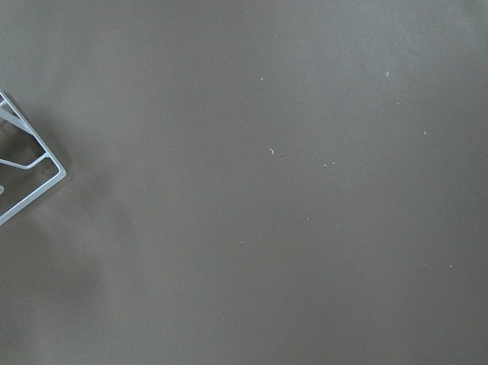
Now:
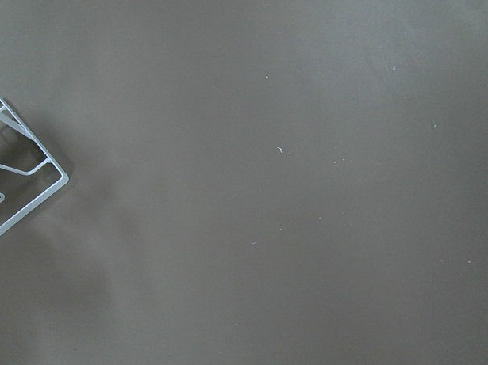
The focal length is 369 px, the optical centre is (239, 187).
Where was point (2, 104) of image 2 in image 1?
[3, 99]
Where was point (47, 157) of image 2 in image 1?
[45, 151]
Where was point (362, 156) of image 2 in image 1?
[351, 160]
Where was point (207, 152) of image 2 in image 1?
[201, 151]
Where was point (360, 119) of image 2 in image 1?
[352, 124]
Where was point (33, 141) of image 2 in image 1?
[32, 136]
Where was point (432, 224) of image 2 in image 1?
[417, 228]
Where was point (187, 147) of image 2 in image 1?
[182, 146]
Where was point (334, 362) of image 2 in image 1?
[315, 357]
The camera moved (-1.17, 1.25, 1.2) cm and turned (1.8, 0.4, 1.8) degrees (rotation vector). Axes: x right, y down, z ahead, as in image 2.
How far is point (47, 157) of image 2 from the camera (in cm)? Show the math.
In image 1: (45, 151)
Lens distortion: small
Without the rotation = (45, 151) rotated by (-1.8, -0.4, -1.8) degrees = (41, 169)
Disparity in y = 169 - 157 = 12 px
Pixels from centre = 169 - 187 = -18 px
Depth = (focal length * move down - pixels from centre * move ahead) / disparity = (369 * 1.25 - (-18) * 1.2) / 12 = (461.25 - (-21.6)) / 12 = 482.85 / 12 = 40.2 cm
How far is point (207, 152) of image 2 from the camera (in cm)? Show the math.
In image 1: (201, 151)
Lens distortion: small
Without the rotation = (201, 151) rotated by (-1.8, -0.4, -1.8) degrees = (198, 164)
Disparity in y = 164 - 152 = 12 px
Pixels from centre = 164 - 187 = -23 px
Depth = (focal length * move down - pixels from centre * move ahead) / disparity = (369 * 1.25 - (-23) * 1.2) / 12 = (461.25 - (-27.6)) / 12 = 488.85 / 12 = 40.7 cm
